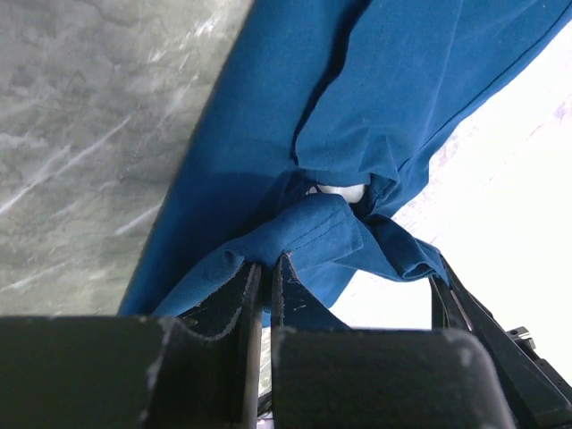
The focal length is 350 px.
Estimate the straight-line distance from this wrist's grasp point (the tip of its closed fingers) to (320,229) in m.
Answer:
0.05

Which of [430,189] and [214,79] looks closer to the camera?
[214,79]

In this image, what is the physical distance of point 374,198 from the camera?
259 mm

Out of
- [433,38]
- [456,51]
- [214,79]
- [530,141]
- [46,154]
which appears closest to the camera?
[46,154]

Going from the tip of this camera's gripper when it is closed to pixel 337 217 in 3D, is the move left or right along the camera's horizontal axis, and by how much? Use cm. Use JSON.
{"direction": "right", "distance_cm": 3.5}

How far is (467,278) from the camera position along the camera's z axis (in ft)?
2.65

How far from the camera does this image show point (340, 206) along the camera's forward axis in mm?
199

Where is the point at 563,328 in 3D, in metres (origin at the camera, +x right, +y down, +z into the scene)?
(0.566, 0.227, 0.702)

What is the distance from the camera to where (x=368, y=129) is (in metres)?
0.20

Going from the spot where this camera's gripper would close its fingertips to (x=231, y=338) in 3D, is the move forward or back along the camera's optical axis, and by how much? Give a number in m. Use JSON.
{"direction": "back", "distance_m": 0.091}

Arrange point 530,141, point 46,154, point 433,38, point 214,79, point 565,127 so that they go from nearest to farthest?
point 46,154 → point 214,79 → point 433,38 → point 530,141 → point 565,127

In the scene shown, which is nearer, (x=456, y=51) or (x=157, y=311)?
(x=157, y=311)

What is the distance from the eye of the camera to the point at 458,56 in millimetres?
213

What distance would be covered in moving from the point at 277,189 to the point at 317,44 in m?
0.08

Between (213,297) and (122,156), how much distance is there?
7.2cm

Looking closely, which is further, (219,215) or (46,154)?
(219,215)

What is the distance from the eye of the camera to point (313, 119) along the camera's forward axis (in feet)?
0.56

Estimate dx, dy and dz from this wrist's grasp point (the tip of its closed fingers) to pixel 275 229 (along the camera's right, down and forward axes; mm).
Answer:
(2, -12, 20)

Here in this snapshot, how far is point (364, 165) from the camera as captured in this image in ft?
0.72

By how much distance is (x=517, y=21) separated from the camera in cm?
22.3

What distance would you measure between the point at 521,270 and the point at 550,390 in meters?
0.65

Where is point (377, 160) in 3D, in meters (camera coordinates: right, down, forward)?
(0.059, -0.036, 0.222)

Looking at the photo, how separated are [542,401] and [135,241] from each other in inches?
9.62

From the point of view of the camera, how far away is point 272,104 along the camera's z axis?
154mm

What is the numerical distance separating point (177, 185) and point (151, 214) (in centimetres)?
1.9

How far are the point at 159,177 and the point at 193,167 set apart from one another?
1.5 centimetres

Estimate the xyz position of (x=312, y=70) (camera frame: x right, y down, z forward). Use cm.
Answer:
(1.2, -6.5, 15.3)
